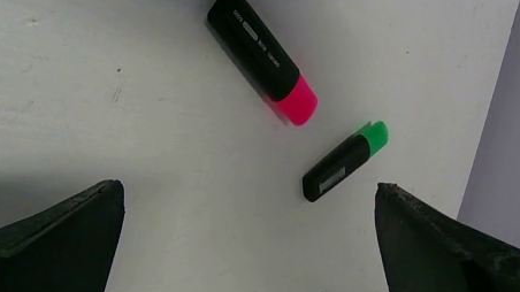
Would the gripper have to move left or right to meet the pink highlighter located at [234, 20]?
left
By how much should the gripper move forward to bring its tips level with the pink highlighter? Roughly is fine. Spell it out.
twelve centimetres
